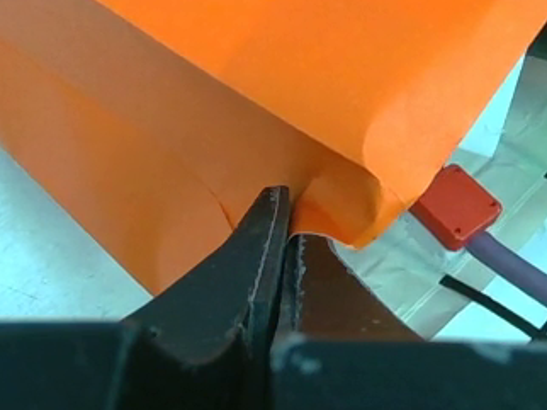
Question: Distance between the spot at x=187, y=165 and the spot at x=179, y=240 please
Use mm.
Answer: approximately 31 millimeters

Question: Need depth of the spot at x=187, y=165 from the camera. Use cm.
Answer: approximately 16.0 centimeters

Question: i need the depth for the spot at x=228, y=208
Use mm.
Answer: approximately 158 millimeters

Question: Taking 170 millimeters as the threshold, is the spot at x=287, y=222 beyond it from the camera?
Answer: no

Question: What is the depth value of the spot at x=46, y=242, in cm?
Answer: approximately 32.6 centimeters

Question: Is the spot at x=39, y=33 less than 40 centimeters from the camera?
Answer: yes

